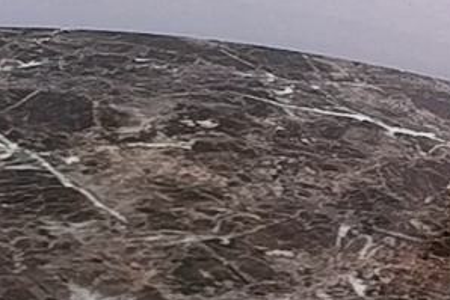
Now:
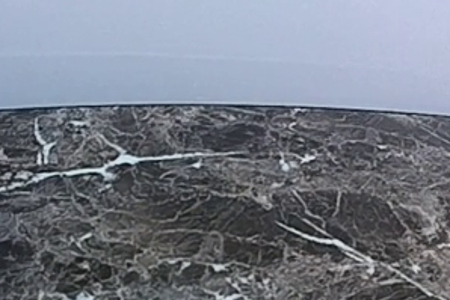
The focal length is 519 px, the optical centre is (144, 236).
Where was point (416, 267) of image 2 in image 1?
[72, 159]
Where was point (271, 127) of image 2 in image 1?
[16, 41]
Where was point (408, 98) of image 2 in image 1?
[223, 26]
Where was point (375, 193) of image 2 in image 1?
[84, 94]
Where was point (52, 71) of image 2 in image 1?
out of view
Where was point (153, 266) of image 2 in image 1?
out of view
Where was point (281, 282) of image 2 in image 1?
out of view
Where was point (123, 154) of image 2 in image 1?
out of view
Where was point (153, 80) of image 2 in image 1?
out of view
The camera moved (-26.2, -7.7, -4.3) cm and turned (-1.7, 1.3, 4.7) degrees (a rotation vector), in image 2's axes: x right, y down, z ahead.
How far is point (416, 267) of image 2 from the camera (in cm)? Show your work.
Match in image 1: (72, 159)
Lens distortion: too large to triangulate
Depth by eye ≈ 35.7 cm
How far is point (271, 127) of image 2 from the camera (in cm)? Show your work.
Match in image 1: (16, 41)
Lens distortion: too large to triangulate
Depth by eye ≈ 47.8 cm
